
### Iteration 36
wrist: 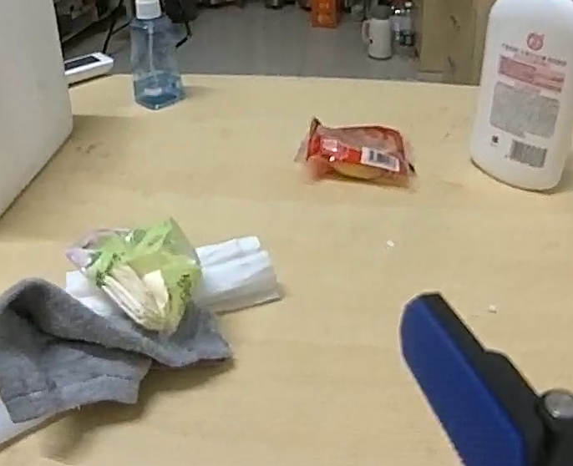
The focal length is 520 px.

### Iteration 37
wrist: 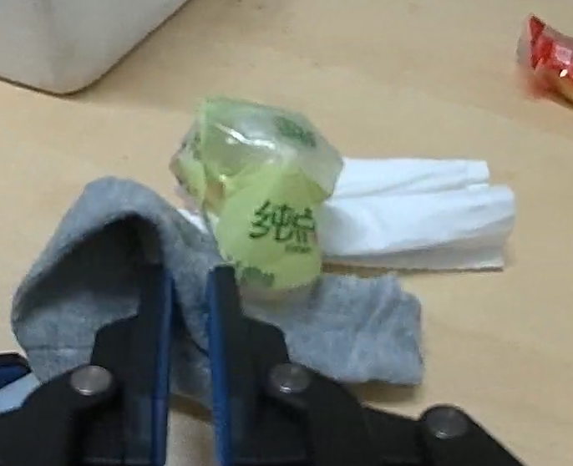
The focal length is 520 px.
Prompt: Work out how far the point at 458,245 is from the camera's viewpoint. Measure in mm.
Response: Approximately 171 mm.

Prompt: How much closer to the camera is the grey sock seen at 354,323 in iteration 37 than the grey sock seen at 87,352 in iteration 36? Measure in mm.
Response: 60 mm.

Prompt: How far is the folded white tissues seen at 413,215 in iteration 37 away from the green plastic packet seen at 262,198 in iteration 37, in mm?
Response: Approximately 66 mm.

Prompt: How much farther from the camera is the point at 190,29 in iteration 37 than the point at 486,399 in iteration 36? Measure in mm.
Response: 189 mm.

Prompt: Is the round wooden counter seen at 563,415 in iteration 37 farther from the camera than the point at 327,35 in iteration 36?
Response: No.

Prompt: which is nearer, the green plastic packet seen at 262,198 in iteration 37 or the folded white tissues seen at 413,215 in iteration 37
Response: The green plastic packet.

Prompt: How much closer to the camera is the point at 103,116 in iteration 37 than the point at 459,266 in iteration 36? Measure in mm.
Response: 76 mm.

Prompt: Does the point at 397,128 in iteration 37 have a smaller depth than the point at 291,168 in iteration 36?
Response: Yes.

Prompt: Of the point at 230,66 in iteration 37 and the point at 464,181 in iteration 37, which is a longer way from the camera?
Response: The point at 230,66 in iteration 37.

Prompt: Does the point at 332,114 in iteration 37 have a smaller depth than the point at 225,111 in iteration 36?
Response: Yes.

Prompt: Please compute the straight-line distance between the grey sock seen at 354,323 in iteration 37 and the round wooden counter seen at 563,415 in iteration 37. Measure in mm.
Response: Approximately 83 mm.

